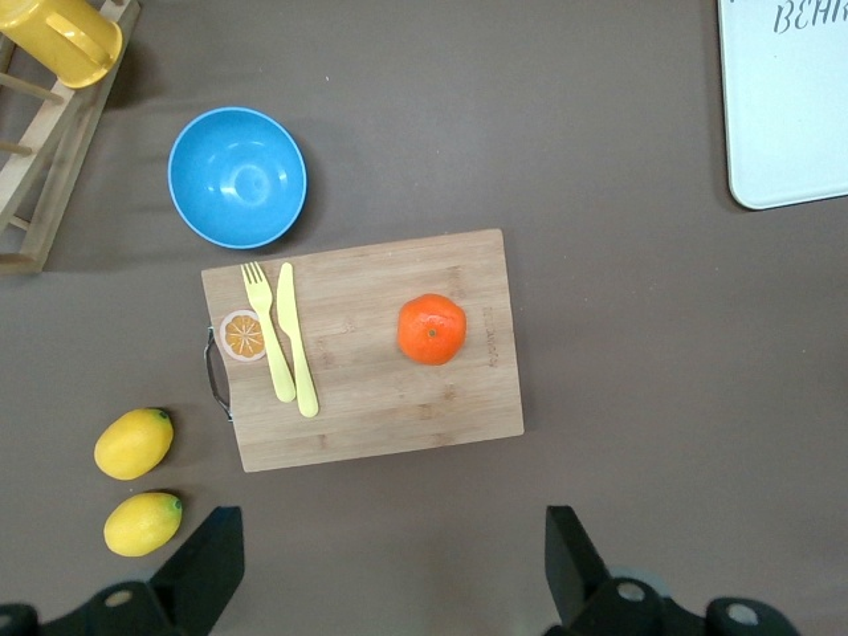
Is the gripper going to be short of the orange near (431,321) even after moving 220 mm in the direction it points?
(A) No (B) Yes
B
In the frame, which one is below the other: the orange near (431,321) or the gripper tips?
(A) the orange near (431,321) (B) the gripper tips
B
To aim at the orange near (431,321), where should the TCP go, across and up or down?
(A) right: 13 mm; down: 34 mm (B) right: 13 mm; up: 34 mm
B
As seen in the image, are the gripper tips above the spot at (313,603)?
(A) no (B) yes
B
